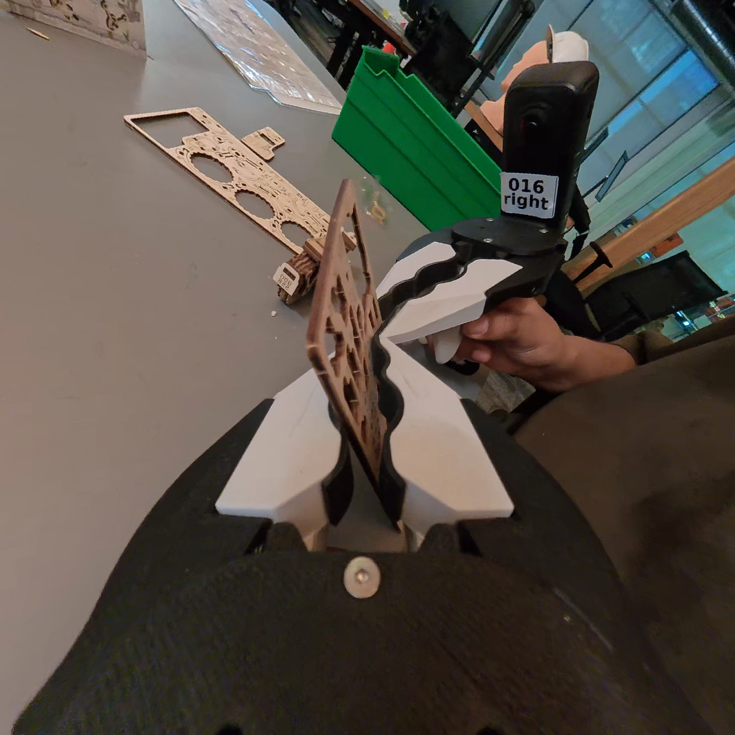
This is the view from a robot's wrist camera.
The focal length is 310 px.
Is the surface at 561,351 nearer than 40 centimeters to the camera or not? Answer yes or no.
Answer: yes
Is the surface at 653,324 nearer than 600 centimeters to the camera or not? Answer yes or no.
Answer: yes
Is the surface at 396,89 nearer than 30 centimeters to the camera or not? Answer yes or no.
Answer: no
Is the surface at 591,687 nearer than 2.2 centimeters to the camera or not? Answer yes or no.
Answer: no
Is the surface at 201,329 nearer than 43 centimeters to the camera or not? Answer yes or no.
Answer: yes
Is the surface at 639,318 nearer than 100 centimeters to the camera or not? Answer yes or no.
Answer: no
